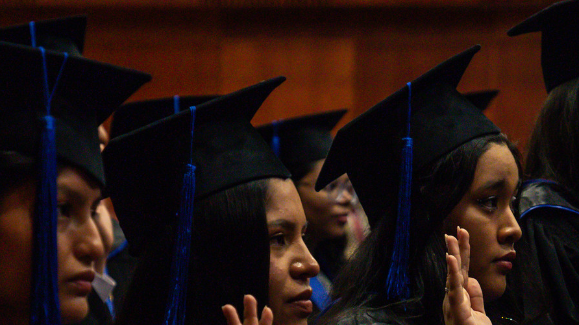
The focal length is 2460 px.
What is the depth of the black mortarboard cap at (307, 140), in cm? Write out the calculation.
Opposite edges: (279, 157), (346, 109)
True size ≈ 28.4 cm
Apparent size = √((346 - 279)² + (157 - 109)²) = 82 px
Distance = focal length · true size / apparent size = 2460 · 28.4 / 82 = 852.0 cm
